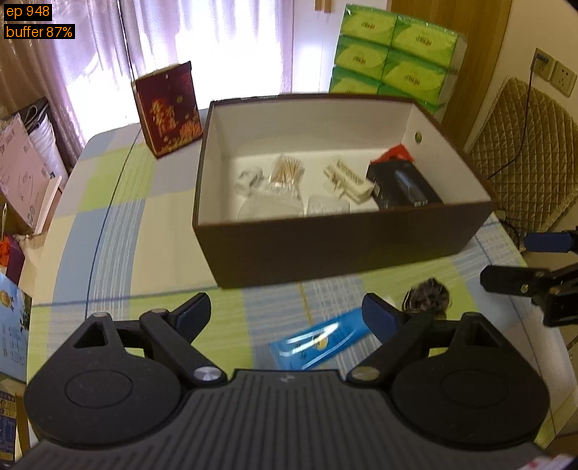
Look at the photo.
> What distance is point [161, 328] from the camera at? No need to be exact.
I'd estimate 0.08 m.
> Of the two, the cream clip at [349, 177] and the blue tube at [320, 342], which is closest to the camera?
The blue tube is nearer.
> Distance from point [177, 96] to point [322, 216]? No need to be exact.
roughly 0.34 m
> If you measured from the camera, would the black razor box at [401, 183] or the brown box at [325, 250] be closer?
The brown box is closer to the camera.
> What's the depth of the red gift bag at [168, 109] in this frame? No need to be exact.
Depth: 0.39 m.
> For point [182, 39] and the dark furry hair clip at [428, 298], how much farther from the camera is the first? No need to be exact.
That's about 0.74 m.
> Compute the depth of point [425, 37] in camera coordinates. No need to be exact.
Point [425, 37] sits about 0.37 m away.
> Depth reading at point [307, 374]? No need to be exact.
Looks like 0.06 m.
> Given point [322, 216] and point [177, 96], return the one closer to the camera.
Point [322, 216] is closer.
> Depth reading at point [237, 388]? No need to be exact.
Its depth is about 0.05 m.
